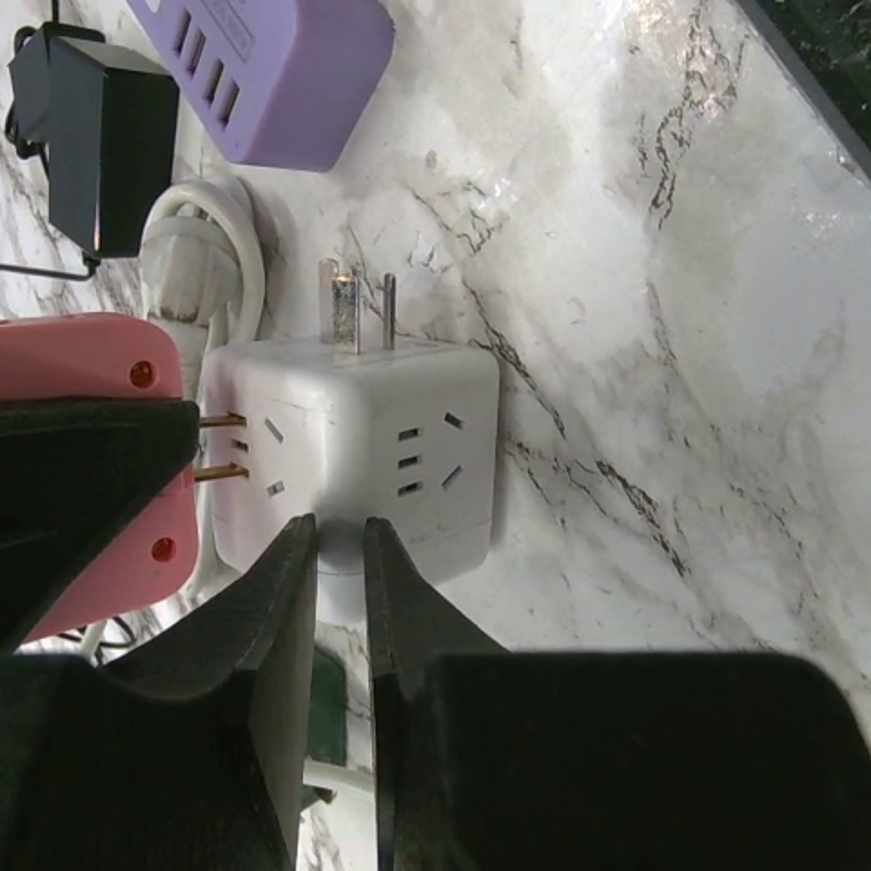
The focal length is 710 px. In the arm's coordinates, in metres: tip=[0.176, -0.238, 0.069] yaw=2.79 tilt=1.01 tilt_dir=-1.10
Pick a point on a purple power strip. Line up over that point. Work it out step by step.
Purple power strip: pixel (278, 66)
Going straight down, the gripper lands at: (429, 507)
Gap right in the picture ≈ -0.050 m
Gap up in the picture ≈ 0.102 m
Picture right, in the arm's axes = (cos(yaw), sin(yaw)) = (cos(2.79), sin(2.79)) = (-0.939, 0.344)
Picture up, in the arm's axes = (-sin(yaw), cos(yaw)) = (-0.344, -0.939)
Move = gap right · picture right + gap up · picture up = -0.050 · (-0.939, 0.344) + 0.102 · (-0.344, -0.939) = (0.012, -0.113) m
New position = tip + move = (0.176, -0.238) + (0.012, -0.113) = (0.188, -0.351) m
Distance to move = √(0.012² + (-0.113)²) = 0.114 m
Already lined up (within 0.02 m)? 0.114 ≥ 0.02, so no
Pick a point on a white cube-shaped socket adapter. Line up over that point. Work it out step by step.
White cube-shaped socket adapter: pixel (369, 454)
Going straight down, the gripper lands at: (429, 507)
Gap right in the picture ≈ 0.002 m
Gap up in the picture ≈ 0.017 m
Picture right, in the arm's axes = (cos(yaw), sin(yaw)) = (cos(2.79), sin(2.79)) = (-0.939, 0.344)
Picture up, in the arm's axes = (-sin(yaw), cos(yaw)) = (-0.344, -0.939)
Move = gap right · picture right + gap up · picture up = 0.002 · (-0.939, 0.344) + 0.017 · (-0.344, -0.939) = (-0.008, -0.015) m
New position = tip + move = (0.176, -0.238) + (-0.008, -0.015) = (0.168, -0.253) m
Distance to move = √((-0.008)² + (-0.015)²) = 0.017 m
Already lined up (within 0.02 m)? 0.017 < 0.02, so yes
